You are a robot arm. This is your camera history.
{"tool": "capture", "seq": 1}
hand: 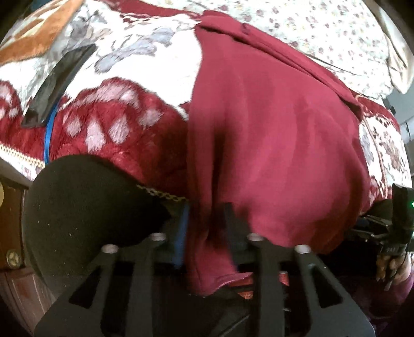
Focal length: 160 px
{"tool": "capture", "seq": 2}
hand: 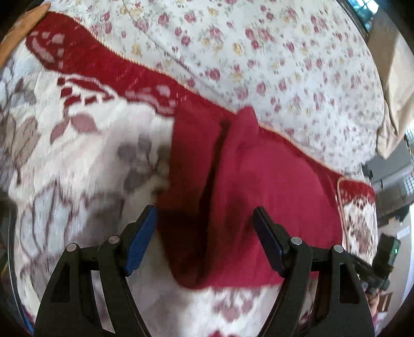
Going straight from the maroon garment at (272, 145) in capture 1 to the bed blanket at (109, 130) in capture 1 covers 0.15 meters.
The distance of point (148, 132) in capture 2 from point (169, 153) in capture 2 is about 0.04 meters.
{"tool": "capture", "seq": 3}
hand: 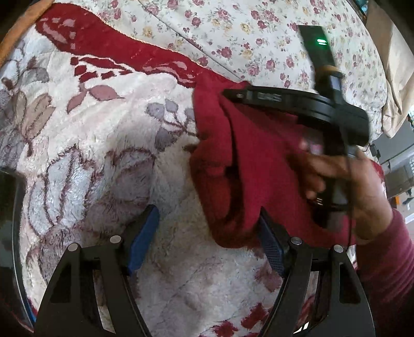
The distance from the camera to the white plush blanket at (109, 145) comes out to 0.12 meters.
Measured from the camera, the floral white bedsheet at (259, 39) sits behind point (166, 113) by 0.09 meters.
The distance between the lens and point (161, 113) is 0.15 meters.
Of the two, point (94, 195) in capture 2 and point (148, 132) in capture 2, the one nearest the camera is point (94, 195) in capture 2.
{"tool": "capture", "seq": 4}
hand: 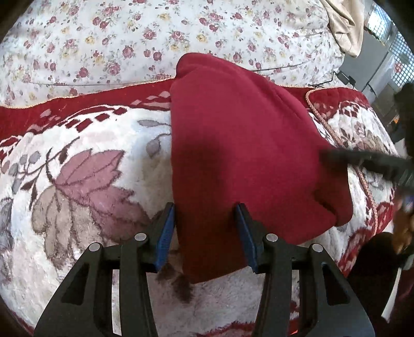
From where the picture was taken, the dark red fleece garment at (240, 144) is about 0.14 meters away.
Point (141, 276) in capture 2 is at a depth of 0.11 meters.
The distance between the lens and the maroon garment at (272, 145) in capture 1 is 0.15 meters.
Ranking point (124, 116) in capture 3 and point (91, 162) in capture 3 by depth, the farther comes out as point (124, 116) in capture 3.
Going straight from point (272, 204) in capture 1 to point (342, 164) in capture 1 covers 0.12 meters.
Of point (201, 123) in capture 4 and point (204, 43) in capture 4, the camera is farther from point (204, 43) in capture 4.
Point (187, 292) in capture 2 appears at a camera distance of 0.12 meters.
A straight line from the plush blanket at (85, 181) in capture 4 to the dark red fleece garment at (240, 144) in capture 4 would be 0.16 meters long.
